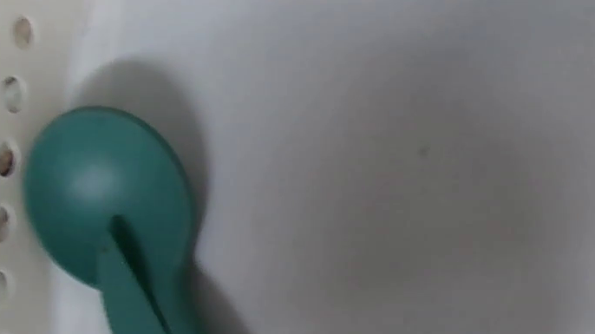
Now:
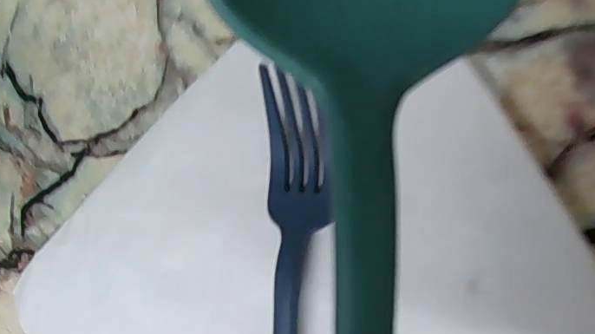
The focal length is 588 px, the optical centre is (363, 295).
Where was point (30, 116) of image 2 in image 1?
out of view
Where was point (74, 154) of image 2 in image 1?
out of view
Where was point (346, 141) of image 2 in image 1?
moved
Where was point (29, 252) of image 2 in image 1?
out of view
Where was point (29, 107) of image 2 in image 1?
out of view
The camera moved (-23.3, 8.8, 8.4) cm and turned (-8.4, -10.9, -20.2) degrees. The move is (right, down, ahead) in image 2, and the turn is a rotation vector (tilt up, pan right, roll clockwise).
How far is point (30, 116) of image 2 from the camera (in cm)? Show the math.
Match in image 1: out of view, so can't triangulate
Estimated depth ~ 20.6 cm
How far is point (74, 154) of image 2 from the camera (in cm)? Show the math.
Match in image 1: out of view, so can't triangulate
Estimated depth ~ 19.8 cm
